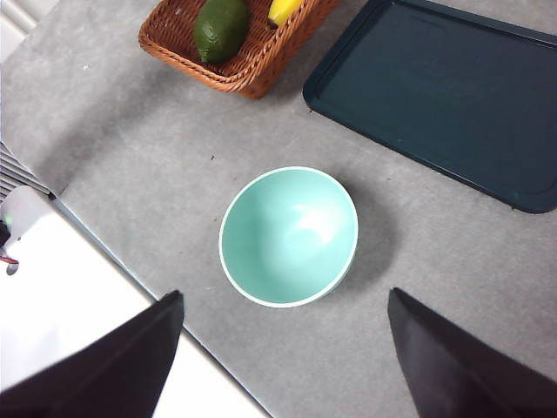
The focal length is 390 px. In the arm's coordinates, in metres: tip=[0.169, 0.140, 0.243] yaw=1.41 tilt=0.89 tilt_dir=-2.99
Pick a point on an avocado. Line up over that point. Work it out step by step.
Avocado: pixel (219, 29)
Going straight down, the gripper lands at: (385, 364)
Offset right in the picture ≈ -0.134 m
Offset up in the picture ≈ 0.346 m
Picture right, in the arm's axes = (cos(yaw), sin(yaw)) = (cos(1.41), sin(1.41)) = (0.160, 0.987)
Picture up, in the arm's axes = (-sin(yaw), cos(yaw)) = (-0.987, 0.160)
Move = offset right × picture right + offset up × picture up = -0.134 × (0.160, 0.987) + 0.346 × (-0.987, 0.160) = (-0.363, -0.077) m
New position = tip + move = (0.169, 0.140) + (-0.363, -0.077) = (-0.194, 0.063) m
Distance to move = √((-0.363)² + (-0.077)²) = 0.371 m
Lined up to begin with (within 0.02 m)? 0.371 ≥ 0.02, so no
